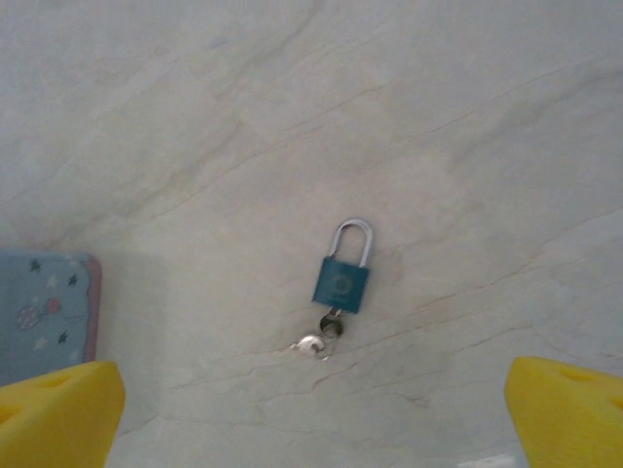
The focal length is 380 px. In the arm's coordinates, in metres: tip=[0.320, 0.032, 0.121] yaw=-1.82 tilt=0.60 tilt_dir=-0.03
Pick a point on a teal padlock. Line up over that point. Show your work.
Teal padlock: pixel (341, 282)
Going straight down, the gripper lands at: (342, 328)
Gap right in the image: about 0.000 m
Gap up in the image: about 0.024 m
Image right, in the arm's axes = (cos(yaw), sin(yaw)) = (cos(-1.82), sin(-1.82)) = (-0.247, -0.969)
Image up, in the arm's axes = (-sin(yaw), cos(yaw)) = (0.969, -0.247)
Move = gap right * image right + gap up * image up = 0.000 * (-0.247, -0.969) + 0.024 * (0.969, -0.247) = (0.023, -0.006) m
Goal = tip + move = (0.320, 0.032) + (0.023, -0.006) = (0.343, 0.026) m
Length of the move = sqrt(0.023^2 + (-0.006)^2) = 0.024 m
Lined up already (within 0.02 m)? 0.024 >= 0.02, so no
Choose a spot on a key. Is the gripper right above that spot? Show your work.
Key: pixel (313, 345)
Going straight down, the gripper lands at: (342, 328)
Gap right in the image: about -0.015 m
Gap up in the image: about -0.009 m
Image right, in the arm's axes = (cos(yaw), sin(yaw)) = (cos(-1.82), sin(-1.82)) = (-0.247, -0.969)
Image up, in the arm's axes = (-sin(yaw), cos(yaw)) = (0.969, -0.247)
Move = gap right * image right + gap up * image up = -0.015 * (-0.247, -0.969) + (-0.009) * (0.969, -0.247) = (-0.005, 0.017) m
Goal = tip + move = (0.320, 0.032) + (-0.005, 0.017) = (0.315, 0.049) m
Length of the move = sqrt((-0.005)^2 + 0.017^2) = 0.018 m
Lined up (within 0.02 m)? 0.018 < 0.02, so yes
